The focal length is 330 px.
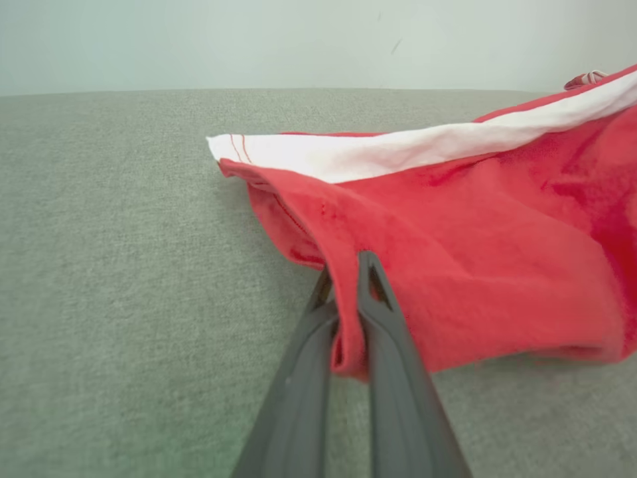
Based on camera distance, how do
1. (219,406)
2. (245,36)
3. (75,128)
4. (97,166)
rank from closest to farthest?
(219,406) → (97,166) → (75,128) → (245,36)

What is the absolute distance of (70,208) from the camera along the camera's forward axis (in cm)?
15.4

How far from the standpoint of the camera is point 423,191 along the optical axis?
15.4 cm

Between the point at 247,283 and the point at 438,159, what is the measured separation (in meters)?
0.111

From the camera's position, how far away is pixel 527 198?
0.152m

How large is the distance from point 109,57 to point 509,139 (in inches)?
16.53

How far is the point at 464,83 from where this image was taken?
0.506 m

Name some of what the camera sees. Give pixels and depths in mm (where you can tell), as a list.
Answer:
- red hem [347,313]
- cloth [519,233]: 127 mm

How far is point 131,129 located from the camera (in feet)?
0.684

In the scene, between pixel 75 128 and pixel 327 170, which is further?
pixel 75 128

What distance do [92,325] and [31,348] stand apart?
1.9 cm

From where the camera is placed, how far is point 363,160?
0.159 m

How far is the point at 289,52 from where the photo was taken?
0.408 metres

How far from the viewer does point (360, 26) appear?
0.408 metres

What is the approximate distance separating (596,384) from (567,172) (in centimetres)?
10.5

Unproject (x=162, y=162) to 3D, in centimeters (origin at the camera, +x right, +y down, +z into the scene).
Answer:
(-8.7, -4.3, 18.3)

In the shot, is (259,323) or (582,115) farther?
(582,115)

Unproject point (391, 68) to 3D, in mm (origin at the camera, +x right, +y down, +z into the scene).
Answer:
(105, -251, 459)
